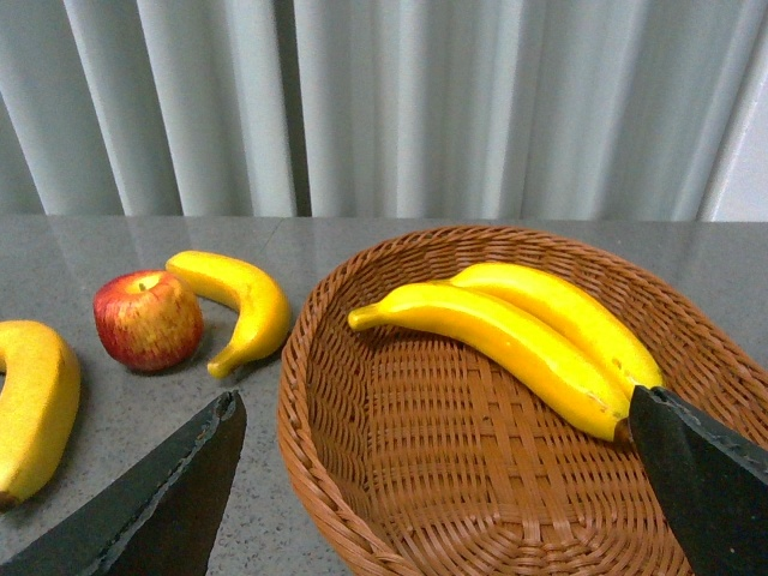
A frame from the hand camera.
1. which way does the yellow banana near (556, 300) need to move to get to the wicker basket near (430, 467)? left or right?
left
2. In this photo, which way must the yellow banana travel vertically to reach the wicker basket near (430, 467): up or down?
down
